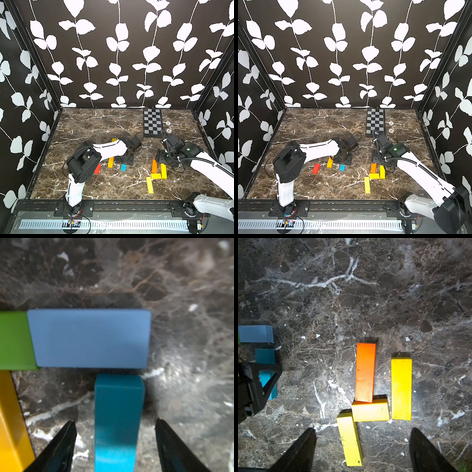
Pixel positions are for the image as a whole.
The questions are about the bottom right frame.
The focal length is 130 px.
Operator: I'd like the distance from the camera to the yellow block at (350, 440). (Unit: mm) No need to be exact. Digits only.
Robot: 229
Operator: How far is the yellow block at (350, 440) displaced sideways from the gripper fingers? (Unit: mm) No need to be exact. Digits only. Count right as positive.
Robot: -20
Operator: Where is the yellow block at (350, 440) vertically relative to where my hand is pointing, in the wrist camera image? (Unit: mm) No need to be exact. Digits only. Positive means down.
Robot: +136
